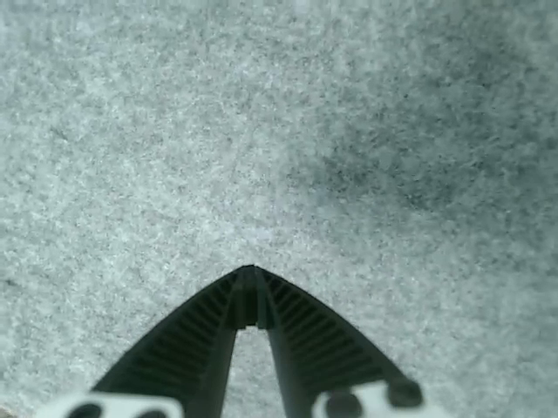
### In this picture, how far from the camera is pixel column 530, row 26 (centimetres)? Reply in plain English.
The z-distance from the camera to pixel column 530, row 26 is 14.4 centimeters.

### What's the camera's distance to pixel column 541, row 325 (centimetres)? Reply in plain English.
The range from the camera to pixel column 541, row 325 is 17.4 centimeters.

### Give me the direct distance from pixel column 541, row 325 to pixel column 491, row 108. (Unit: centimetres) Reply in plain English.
The distance from pixel column 541, row 325 to pixel column 491, row 108 is 9.9 centimeters.

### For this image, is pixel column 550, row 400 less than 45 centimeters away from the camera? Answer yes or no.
Yes

